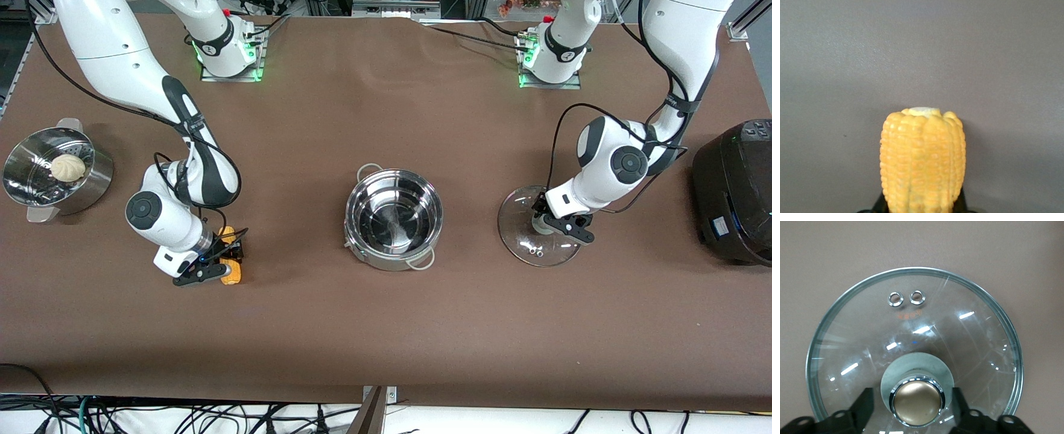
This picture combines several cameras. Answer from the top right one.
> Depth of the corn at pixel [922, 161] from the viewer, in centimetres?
12.1cm or so.
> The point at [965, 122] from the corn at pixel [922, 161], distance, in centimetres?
Around 5.7cm, point to point.
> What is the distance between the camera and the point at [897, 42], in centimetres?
I'd say 17.0cm.
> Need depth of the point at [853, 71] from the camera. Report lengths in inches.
Roughly 6.9in.
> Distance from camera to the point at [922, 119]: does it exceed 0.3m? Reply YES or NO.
NO
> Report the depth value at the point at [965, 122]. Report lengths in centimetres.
About 16.5cm.
